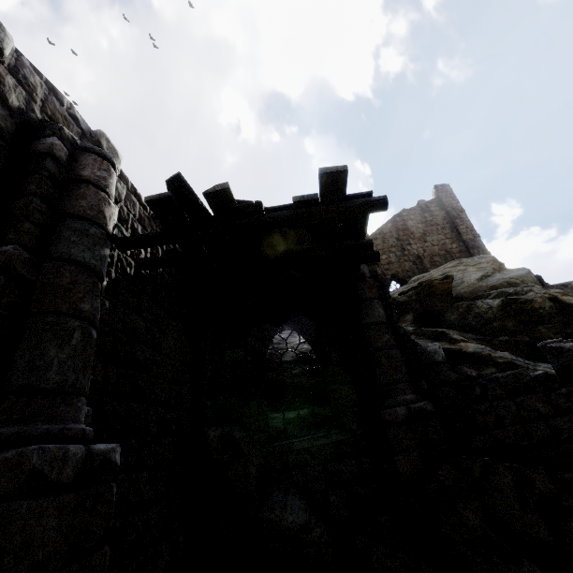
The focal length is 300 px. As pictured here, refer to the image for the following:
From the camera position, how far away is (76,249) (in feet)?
10.8

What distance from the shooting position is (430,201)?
25902 mm

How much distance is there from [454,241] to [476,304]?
1339cm

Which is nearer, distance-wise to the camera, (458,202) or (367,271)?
(367,271)

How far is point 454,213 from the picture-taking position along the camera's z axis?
980 inches

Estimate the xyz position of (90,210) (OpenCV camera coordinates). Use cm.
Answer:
(-239, -93, 363)

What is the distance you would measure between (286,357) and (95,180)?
8365mm

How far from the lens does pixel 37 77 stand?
155 inches

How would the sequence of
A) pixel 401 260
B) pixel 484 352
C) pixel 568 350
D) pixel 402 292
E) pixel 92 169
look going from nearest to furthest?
pixel 92 169, pixel 568 350, pixel 484 352, pixel 402 292, pixel 401 260

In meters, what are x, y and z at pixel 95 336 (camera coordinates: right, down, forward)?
(-2.08, 0.54, 3.26)

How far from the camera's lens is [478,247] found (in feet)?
76.2

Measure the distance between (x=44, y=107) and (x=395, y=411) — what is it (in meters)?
7.48

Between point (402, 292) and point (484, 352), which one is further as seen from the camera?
point (402, 292)

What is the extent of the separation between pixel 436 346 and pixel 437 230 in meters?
20.5

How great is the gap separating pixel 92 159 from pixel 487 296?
48.2 ft

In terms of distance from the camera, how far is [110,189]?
4.09m

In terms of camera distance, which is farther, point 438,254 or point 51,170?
point 438,254

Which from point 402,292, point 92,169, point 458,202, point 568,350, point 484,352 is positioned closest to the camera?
point 92,169

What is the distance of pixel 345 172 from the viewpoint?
3856 millimetres

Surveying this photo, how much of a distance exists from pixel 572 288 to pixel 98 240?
60.4ft

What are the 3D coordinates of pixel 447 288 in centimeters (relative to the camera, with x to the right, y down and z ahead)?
(739, 10, 1381)

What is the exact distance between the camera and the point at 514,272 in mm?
15050

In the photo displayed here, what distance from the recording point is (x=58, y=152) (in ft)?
11.8
